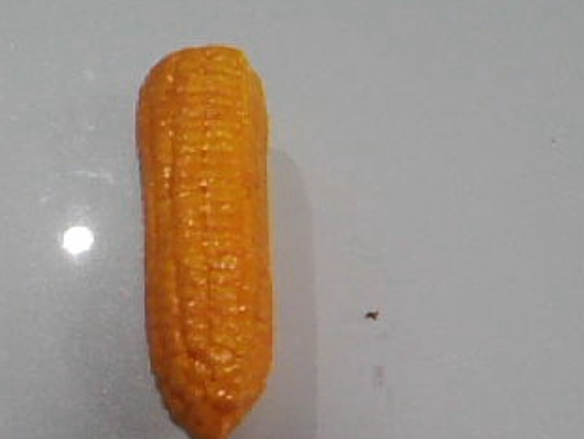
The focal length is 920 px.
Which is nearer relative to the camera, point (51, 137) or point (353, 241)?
point (353, 241)

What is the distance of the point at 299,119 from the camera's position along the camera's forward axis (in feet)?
1.141

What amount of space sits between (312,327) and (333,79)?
103 millimetres

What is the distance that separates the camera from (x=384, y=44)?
0.364 metres

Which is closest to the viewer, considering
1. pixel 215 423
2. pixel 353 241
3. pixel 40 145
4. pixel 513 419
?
pixel 215 423

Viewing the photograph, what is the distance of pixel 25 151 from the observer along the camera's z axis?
347 millimetres

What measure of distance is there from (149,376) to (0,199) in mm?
93

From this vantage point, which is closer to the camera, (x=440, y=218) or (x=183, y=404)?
(x=183, y=404)

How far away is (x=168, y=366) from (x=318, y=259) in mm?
75

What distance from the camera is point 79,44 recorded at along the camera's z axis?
1.221 ft

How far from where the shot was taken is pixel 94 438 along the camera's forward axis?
28.8 centimetres

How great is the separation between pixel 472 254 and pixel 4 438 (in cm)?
16.6

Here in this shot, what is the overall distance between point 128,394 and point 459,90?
0.164 metres

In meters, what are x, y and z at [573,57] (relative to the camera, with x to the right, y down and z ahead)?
(0.102, -0.059, 0.357)

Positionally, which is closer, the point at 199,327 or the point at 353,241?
the point at 199,327

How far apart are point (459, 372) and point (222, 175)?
97mm

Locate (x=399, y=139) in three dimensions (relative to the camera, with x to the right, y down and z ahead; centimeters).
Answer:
(3.8, -2.9, 34.2)

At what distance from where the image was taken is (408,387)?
294 millimetres

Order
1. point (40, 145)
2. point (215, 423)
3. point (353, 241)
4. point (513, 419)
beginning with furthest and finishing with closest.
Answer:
point (40, 145)
point (353, 241)
point (513, 419)
point (215, 423)

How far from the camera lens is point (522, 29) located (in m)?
0.365

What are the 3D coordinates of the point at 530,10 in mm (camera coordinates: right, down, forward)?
(90, -79, 369)

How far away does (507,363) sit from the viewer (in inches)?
11.70

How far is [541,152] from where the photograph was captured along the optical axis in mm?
336
